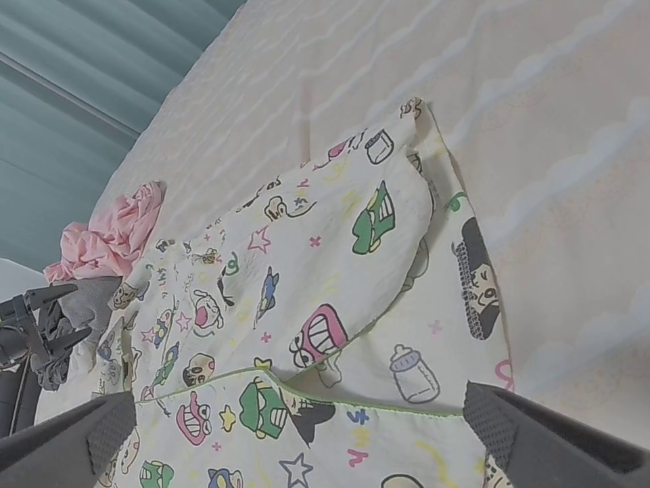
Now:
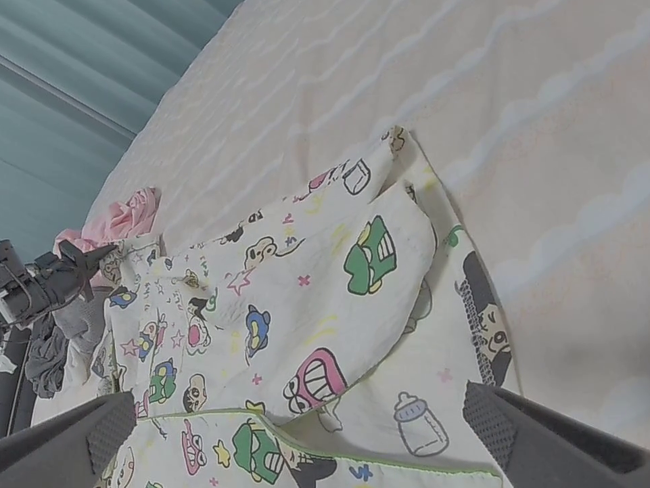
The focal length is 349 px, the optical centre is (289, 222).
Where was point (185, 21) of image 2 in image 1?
[188, 23]
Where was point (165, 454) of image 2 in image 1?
[169, 431]
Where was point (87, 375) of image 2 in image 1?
[93, 362]
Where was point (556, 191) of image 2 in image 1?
[530, 156]
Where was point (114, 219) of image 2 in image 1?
[121, 211]
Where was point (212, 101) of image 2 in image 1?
[215, 98]
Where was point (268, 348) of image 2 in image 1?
[277, 308]
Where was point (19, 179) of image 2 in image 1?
[24, 179]
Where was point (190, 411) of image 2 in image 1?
[196, 384]
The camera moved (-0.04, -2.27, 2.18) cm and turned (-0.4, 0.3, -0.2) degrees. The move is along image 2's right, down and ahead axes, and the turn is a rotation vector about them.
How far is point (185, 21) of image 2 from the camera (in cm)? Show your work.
Same point in image 1: (188, 23)
Lens distortion: too large to triangulate
Depth: about 136.6 cm
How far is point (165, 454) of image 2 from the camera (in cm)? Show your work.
Same point in image 1: (169, 431)
Lens distortion: too large to triangulate
Depth: about 29.7 cm
